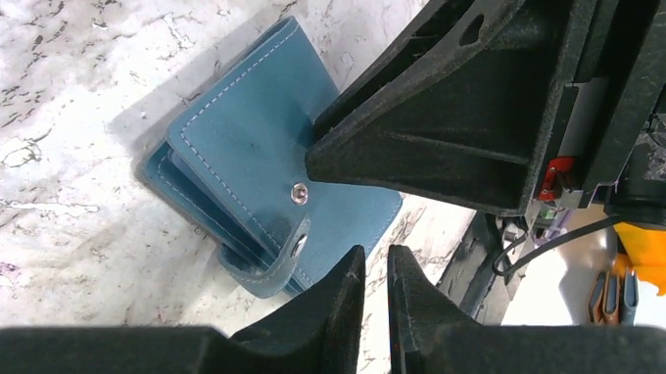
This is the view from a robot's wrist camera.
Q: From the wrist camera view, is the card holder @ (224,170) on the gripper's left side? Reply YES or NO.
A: YES
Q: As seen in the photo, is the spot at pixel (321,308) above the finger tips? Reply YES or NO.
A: NO.
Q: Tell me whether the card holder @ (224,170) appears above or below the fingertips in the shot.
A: In the shot, the card holder @ (224,170) is above the fingertips.
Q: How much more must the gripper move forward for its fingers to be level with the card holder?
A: The card holder: 0.018 m.
